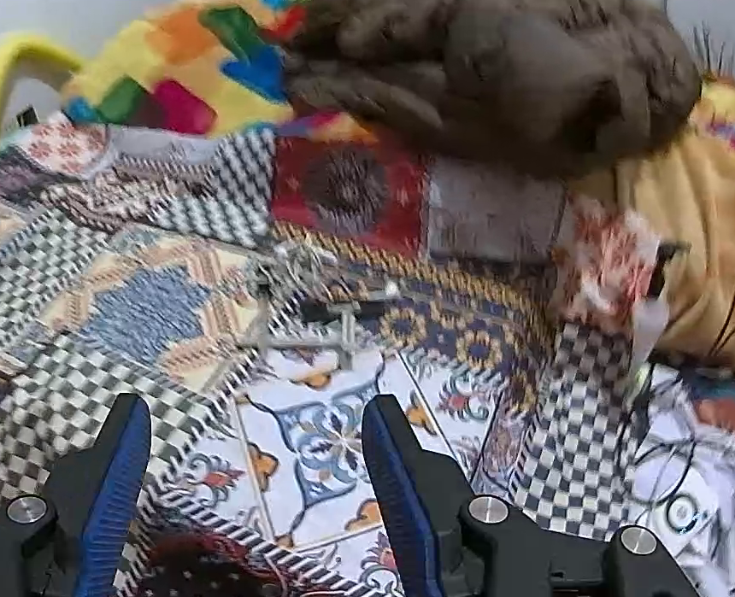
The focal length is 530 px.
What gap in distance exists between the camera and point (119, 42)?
2.698 ft

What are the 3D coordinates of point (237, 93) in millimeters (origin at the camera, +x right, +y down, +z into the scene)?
(-196, -324, 769)

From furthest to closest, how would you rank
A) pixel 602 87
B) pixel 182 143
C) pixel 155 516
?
pixel 182 143 > pixel 602 87 > pixel 155 516

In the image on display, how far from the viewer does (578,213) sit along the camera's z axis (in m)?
0.532

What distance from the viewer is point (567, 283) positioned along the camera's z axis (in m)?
0.523

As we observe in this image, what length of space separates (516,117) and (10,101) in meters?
1.426

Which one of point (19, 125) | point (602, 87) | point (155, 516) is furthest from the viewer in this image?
point (19, 125)

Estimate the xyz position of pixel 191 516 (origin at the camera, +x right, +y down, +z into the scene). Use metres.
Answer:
(-0.119, 0.158, 0.340)

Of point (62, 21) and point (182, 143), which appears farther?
point (62, 21)

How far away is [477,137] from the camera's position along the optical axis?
0.534m

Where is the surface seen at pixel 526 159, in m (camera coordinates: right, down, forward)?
(0.171, -0.142, 0.525)

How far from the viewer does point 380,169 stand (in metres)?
0.613

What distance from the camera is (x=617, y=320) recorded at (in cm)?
47.2

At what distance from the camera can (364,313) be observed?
1.574 ft

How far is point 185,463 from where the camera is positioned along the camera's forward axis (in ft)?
1.213

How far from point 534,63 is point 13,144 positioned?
32.13 inches

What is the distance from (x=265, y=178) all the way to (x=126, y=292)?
0.249 meters

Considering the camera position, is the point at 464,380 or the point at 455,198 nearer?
the point at 464,380

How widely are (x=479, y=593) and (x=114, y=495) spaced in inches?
2.67

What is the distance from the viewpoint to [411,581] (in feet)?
0.262

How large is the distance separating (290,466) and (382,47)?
0.470 metres

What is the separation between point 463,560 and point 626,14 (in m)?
0.771

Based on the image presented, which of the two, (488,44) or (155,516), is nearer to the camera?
(155,516)
